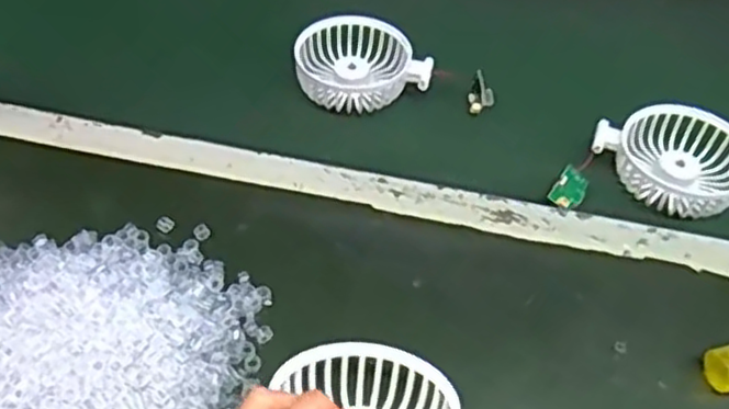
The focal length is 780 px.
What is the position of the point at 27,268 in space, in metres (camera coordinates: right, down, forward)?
(-0.191, 0.036, 0.438)

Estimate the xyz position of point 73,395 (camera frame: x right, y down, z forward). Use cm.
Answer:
(-14.5, 9.5, 38.2)

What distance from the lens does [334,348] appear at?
40.7cm

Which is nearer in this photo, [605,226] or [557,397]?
[557,397]

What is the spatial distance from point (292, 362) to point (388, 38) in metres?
0.32

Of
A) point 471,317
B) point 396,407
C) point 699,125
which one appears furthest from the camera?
point 699,125

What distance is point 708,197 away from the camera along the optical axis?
540 millimetres

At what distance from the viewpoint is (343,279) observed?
0.47m

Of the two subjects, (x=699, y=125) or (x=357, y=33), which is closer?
(x=699, y=125)

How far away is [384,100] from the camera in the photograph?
60.1cm

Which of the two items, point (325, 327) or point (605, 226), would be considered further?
point (605, 226)

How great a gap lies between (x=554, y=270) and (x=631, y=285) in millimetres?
45

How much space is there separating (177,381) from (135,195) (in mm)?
142

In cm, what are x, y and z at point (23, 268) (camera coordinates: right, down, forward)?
(-19.4, 3.6, 43.8)

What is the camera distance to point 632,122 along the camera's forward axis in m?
0.57

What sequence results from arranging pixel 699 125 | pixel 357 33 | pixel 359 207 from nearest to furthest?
pixel 359 207
pixel 699 125
pixel 357 33

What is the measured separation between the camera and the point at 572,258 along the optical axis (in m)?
0.48

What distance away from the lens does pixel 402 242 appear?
19.16 inches

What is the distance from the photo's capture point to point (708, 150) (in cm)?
56.1

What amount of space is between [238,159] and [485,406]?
243 millimetres

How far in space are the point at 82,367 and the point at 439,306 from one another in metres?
0.20

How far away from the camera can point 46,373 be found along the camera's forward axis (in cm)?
38.6
